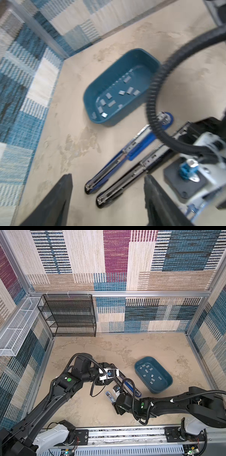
measured distance the teal tray at <105, 122> to the staples at <130, 90>:
0.141m
camera-to-long blue stapler at <128, 152> distance:
0.322m
the staples at <130, 90> distance from lens:
0.420m
camera-to-teal tray at <105, 122> distance:
0.349m
distance camera to the surface at <114, 180>:
0.338m
the surface at <159, 149> camera depth:
0.291m
camera-to-surface at <65, 33> distance:
0.697m
